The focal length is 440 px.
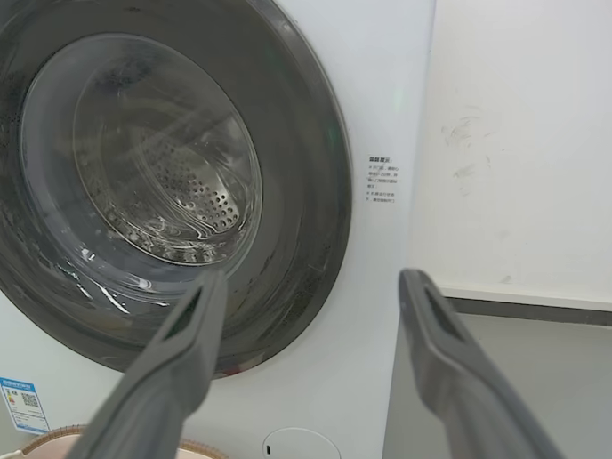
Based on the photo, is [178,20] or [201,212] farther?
[201,212]

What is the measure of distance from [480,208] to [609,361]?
0.440 metres

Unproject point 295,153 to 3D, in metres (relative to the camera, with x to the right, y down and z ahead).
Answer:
(-0.010, -0.071, 0.413)

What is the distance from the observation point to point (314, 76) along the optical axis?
37.8 cm

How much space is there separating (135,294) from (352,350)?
0.936 feet

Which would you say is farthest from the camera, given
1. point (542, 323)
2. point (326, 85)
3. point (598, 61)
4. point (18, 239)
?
point (542, 323)

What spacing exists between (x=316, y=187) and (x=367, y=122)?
0.080 metres

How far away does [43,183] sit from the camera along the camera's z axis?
55.0cm

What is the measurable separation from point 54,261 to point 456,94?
2.713 feet

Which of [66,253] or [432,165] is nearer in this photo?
[66,253]

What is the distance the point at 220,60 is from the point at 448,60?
0.677 meters

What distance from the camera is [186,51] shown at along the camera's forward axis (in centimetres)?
41.9

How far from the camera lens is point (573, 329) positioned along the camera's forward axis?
1.060 metres

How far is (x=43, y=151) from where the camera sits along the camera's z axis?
539mm

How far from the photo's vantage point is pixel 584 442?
73.2cm

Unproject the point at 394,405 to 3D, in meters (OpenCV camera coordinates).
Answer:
(0.167, 0.333, 0.814)

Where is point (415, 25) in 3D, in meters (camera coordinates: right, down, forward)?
(0.095, -0.177, 0.389)

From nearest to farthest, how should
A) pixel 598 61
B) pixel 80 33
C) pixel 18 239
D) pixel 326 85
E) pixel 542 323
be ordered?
pixel 326 85
pixel 80 33
pixel 18 239
pixel 598 61
pixel 542 323

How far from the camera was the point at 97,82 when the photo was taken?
491 mm

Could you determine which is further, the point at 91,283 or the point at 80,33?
the point at 91,283

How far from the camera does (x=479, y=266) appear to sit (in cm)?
108.0

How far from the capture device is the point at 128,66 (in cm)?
46.8

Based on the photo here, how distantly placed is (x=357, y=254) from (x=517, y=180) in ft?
2.238
